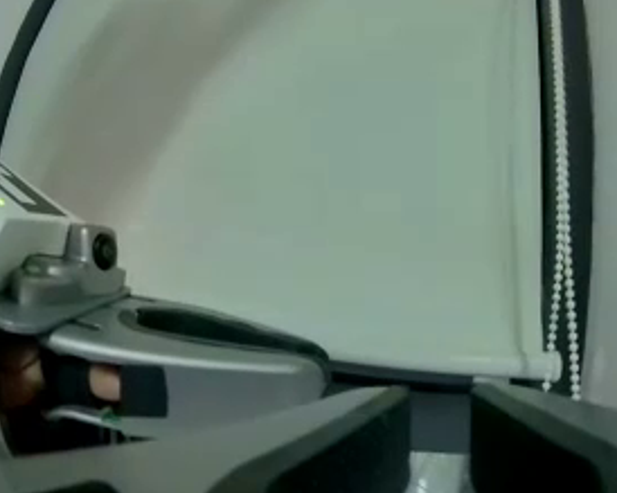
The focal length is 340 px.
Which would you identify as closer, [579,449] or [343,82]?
[579,449]

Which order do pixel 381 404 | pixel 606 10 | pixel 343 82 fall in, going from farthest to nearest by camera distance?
pixel 343 82, pixel 606 10, pixel 381 404

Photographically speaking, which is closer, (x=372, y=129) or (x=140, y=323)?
(x=140, y=323)

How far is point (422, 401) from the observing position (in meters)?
0.276

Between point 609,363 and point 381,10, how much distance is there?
375mm

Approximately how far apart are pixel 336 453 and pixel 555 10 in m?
0.359

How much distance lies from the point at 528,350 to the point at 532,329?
0.051 ft

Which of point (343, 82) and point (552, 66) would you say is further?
point (343, 82)

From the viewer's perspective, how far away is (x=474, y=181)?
0.242 m

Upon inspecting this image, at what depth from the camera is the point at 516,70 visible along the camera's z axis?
0.239 m

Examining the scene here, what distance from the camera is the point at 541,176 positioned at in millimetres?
222

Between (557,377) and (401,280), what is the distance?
0.136 metres

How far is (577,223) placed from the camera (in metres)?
0.196

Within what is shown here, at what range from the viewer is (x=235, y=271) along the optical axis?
304 millimetres

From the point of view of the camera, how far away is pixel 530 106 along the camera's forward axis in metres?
0.232

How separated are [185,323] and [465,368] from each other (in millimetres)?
175

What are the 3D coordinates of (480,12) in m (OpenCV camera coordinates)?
(0.150, -0.231, 0.256)

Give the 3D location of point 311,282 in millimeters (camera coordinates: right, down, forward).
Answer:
(2, 28, 276)

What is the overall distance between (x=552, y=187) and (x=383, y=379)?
212mm

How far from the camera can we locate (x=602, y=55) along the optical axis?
0.175 metres

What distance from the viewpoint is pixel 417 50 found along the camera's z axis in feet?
0.902

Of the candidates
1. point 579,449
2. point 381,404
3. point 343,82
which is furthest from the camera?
point 343,82

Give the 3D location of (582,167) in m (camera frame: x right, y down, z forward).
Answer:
(0.202, -0.060, 0.195)
